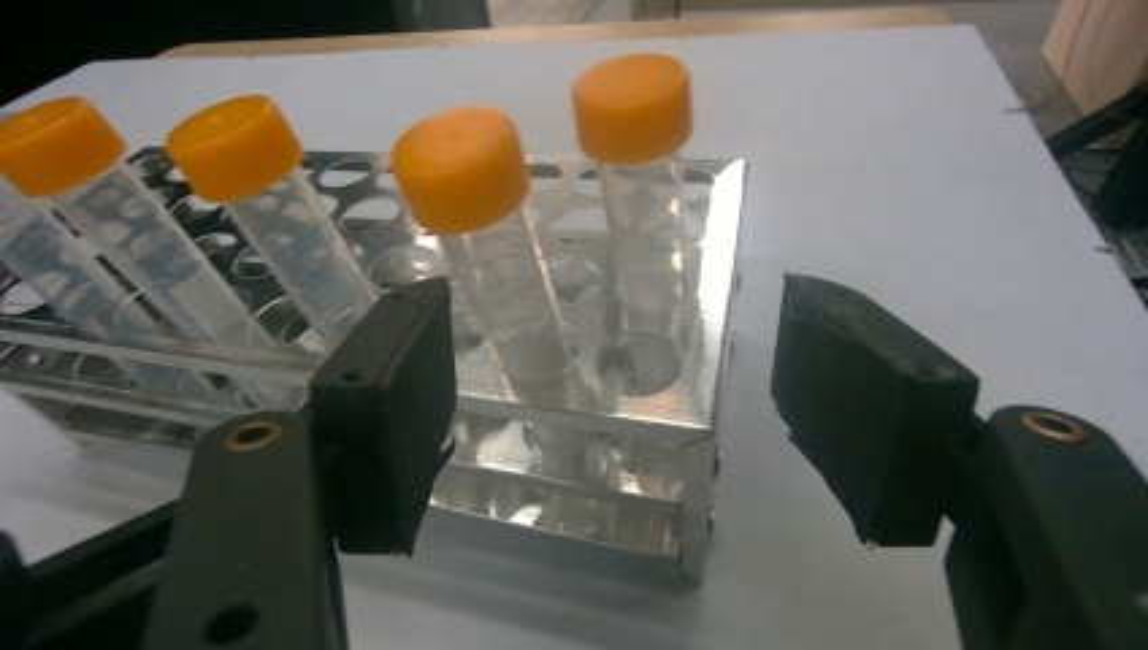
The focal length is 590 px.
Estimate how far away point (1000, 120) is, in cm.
30.9
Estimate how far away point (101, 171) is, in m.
0.119
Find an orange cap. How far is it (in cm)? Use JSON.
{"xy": [632, 90], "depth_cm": 9.8}
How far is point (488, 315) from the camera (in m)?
0.112
